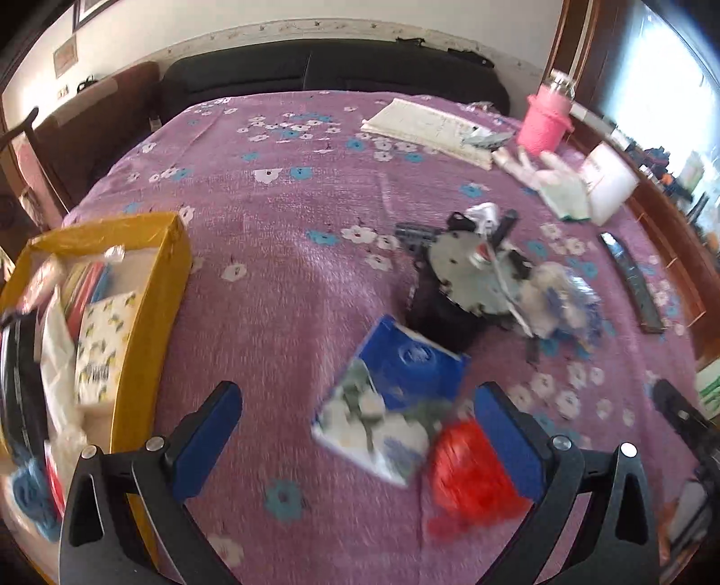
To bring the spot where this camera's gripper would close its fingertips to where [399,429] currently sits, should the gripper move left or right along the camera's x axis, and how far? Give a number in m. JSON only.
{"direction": "right", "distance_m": 0.018}

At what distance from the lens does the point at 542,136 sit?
13.47 inches

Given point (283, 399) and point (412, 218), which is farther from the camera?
point (412, 218)

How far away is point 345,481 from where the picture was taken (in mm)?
118

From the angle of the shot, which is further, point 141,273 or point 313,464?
point 141,273

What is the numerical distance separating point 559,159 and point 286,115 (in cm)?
41.7

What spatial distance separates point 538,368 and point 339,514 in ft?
0.518

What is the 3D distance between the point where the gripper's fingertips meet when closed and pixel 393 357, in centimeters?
2.0

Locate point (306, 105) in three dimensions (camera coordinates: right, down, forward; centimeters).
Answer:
(-9.1, -34.6, 39.0)

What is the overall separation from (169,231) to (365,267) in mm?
137

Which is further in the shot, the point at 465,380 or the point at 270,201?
the point at 270,201

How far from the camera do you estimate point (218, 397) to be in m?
0.087

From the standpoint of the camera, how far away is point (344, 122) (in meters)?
0.348

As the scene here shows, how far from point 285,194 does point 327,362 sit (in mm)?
159

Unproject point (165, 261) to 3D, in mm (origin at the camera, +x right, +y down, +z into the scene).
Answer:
(-121, -26, 142)

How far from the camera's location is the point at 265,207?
0.218 meters

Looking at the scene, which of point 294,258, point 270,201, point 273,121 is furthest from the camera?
point 273,121

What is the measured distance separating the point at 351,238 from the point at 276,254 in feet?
0.189

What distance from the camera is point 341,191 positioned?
0.788ft

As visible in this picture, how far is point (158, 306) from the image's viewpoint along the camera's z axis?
0.438 feet

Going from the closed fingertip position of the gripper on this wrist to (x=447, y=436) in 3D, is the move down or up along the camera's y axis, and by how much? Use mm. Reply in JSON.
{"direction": "down", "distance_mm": 28}

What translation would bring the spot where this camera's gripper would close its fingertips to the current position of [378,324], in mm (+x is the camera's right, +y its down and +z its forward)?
(11, -23, 14)

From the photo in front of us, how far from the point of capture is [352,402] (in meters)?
0.120

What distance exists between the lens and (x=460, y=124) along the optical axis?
1.260 feet

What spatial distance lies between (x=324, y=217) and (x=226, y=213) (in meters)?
0.088

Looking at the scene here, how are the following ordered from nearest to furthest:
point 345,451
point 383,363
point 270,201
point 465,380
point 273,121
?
point 345,451
point 383,363
point 465,380
point 270,201
point 273,121

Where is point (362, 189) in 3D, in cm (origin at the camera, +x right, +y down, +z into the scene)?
(0.4, -10.6, 24.4)
